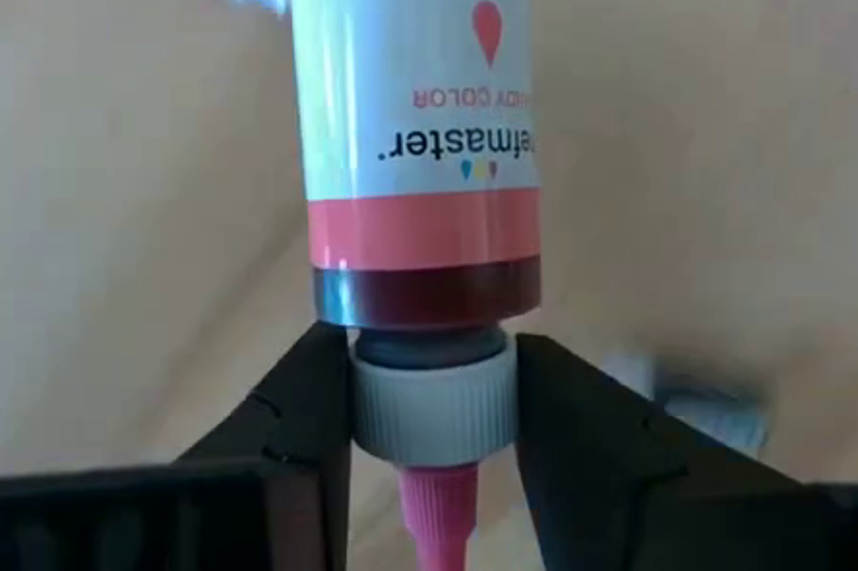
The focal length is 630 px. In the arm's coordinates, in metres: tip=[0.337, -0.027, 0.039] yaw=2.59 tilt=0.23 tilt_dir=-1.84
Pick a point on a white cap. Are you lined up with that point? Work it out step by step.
White cap: pixel (434, 413)
Where the gripper would land: (448, 353)
Gap right in the image ≈ -0.002 m
Gap up in the image ≈ 0.001 m
Image right, in the arm's axes = (cos(yaw), sin(yaw)) = (cos(2.59), sin(2.59)) = (-0.852, 0.524)
Image up, in the arm's axes = (-sin(yaw), cos(yaw)) = (-0.524, -0.852)
Move = gap right × image right + gap up × image up = -0.002 × (-0.852, 0.524) + 0.001 × (-0.524, -0.852) = (0.001, -0.002) m
Goal = tip + move = (0.337, -0.027) + (0.001, -0.002) = (0.338, -0.029) m
Distance to move = √(0.001² + (-0.002)²) = 0.002 m
Lined up (within 0.02 m)? 0.002 < 0.02, so yes
